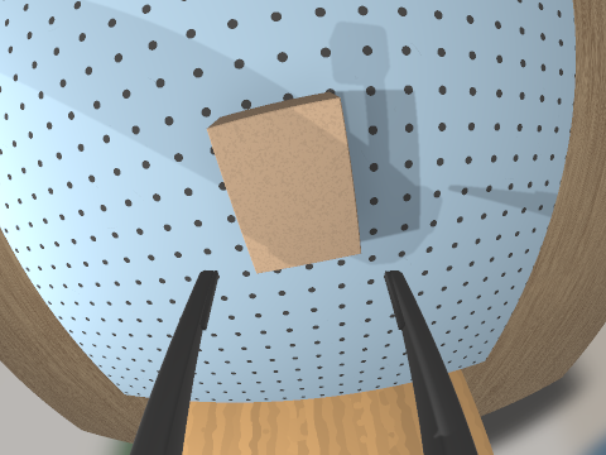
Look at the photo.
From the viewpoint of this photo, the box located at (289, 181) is 0.185 m away.
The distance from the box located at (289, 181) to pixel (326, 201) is 0.029 m.
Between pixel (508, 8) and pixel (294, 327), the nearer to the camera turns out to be pixel (508, 8).
